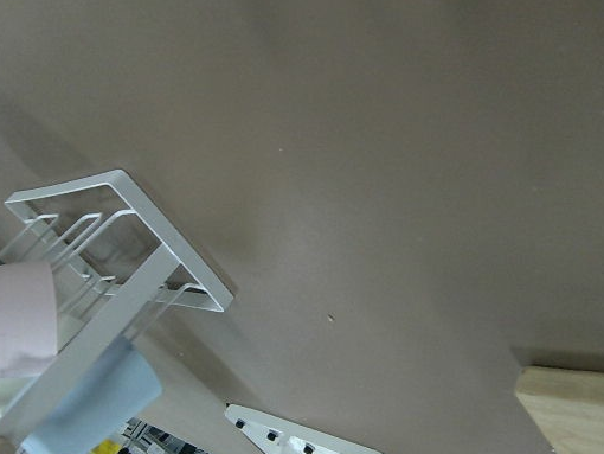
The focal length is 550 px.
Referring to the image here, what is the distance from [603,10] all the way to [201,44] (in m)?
0.154

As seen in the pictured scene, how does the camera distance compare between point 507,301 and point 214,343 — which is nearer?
point 507,301

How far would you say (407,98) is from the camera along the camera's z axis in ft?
0.646

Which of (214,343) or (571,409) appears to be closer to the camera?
(571,409)

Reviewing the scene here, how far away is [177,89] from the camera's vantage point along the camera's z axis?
0.267m

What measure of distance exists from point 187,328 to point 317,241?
0.297 m

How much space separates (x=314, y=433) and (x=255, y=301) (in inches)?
9.22

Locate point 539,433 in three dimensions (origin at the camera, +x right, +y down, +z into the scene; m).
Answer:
(0.142, 0.123, 0.324)

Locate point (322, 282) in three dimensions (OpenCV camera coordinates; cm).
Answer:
(1.3, 3.4, 33.1)

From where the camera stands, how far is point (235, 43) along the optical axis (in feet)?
0.732

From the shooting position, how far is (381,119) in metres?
0.210

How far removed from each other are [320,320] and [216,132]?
15.6cm

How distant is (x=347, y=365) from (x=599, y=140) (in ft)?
0.897

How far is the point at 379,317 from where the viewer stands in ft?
1.062

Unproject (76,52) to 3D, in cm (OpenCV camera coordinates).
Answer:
(-11.9, -9.2, 29.2)

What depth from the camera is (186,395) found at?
0.806 m

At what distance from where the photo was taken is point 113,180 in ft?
1.176

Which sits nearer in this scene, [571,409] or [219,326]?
[571,409]

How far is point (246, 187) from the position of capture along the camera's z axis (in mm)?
299

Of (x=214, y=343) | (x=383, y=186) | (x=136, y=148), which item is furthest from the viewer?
(x=214, y=343)

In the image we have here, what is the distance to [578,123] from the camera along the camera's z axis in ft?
0.554

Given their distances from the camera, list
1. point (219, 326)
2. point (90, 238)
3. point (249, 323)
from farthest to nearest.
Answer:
point (219, 326) → point (249, 323) → point (90, 238)

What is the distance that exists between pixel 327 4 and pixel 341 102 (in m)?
0.040
